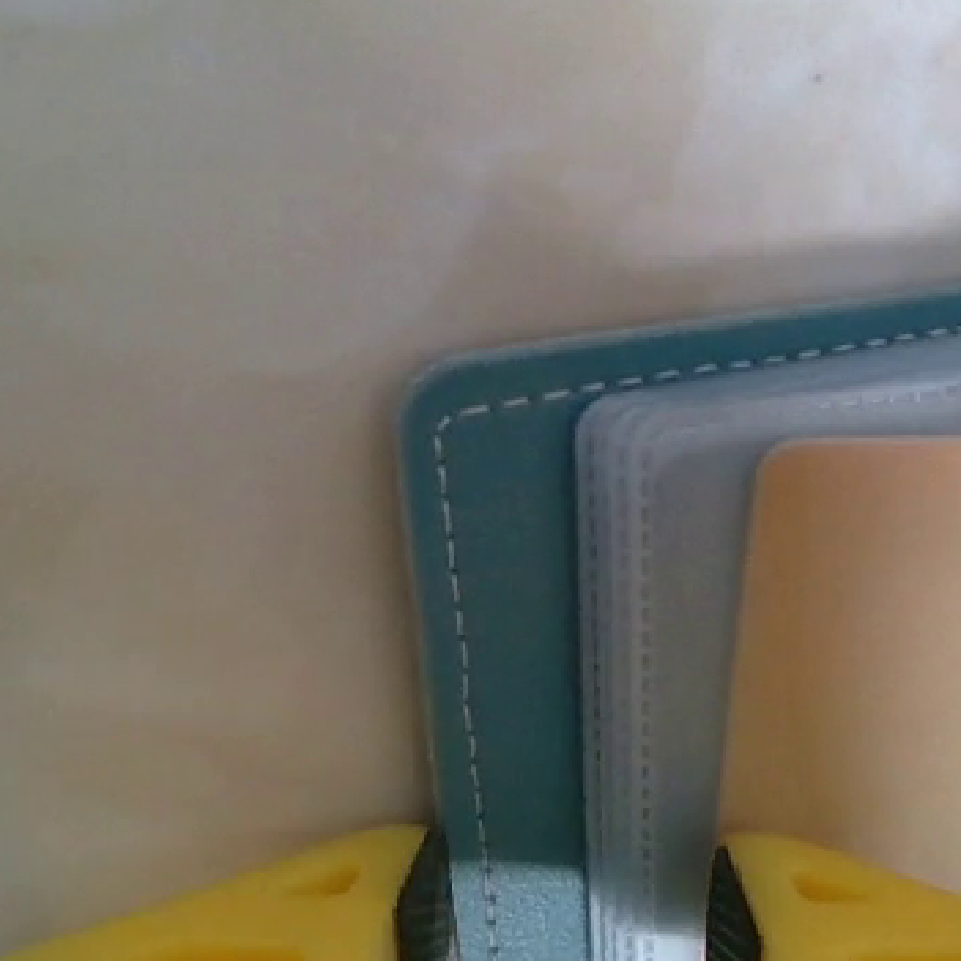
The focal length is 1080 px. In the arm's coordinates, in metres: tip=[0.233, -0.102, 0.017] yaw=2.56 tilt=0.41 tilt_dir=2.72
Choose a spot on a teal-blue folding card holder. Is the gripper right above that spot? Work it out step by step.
Teal-blue folding card holder: at (496, 644)
Going straight down, the gripper lands at: (579, 881)
Offset right in the picture ≈ -0.007 m
Offset up in the picture ≈ 0.024 m
Picture right, in the arm's axes = (cos(yaw), sin(yaw)) = (cos(2.56), sin(2.56)) = (-0.836, 0.549)
Picture up, in the arm's axes = (-sin(yaw), cos(yaw)) = (-0.549, -0.836)
Move = offset right × picture right + offset up × picture up = -0.007 × (-0.836, 0.549) + 0.024 × (-0.549, -0.836) = (-0.007, -0.024) m
New position = tip + move = (0.233, -0.102) + (-0.007, -0.024) = (0.226, -0.126) m
Distance to move = √((-0.007)² + (-0.024)²) = 0.025 m
Lined up (within 0.02 m)? 0.025 ≥ 0.02, so no
